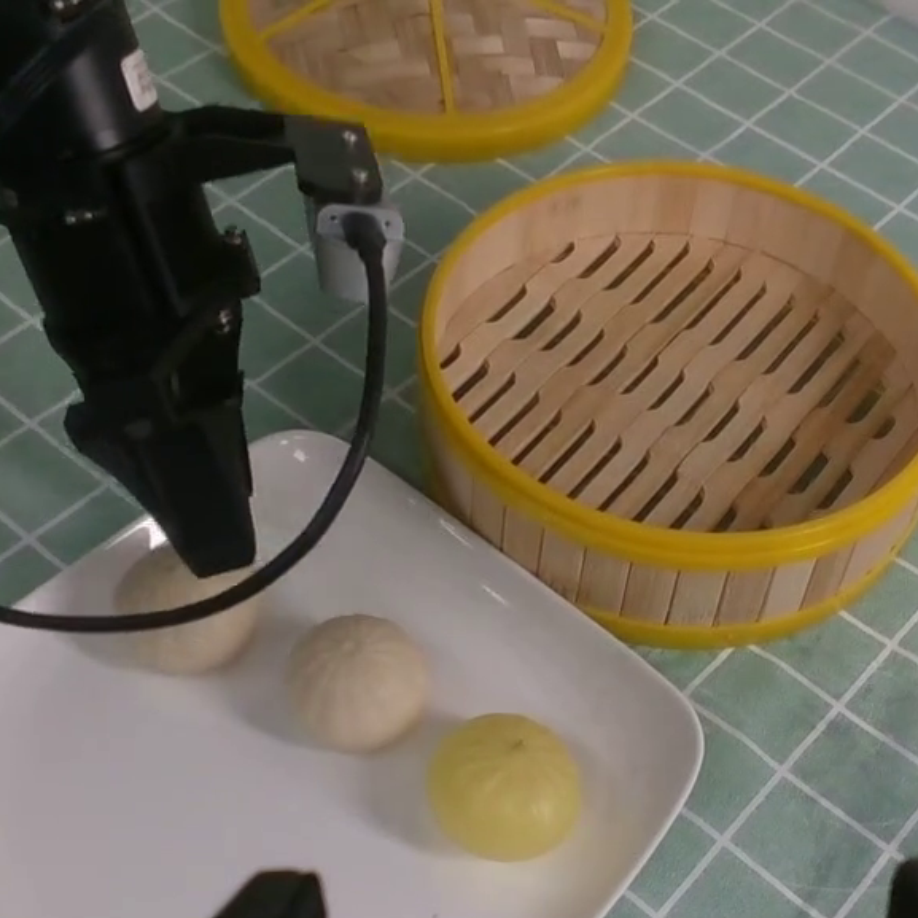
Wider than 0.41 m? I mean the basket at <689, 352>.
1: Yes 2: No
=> 2
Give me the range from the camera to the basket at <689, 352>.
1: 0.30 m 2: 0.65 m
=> 2
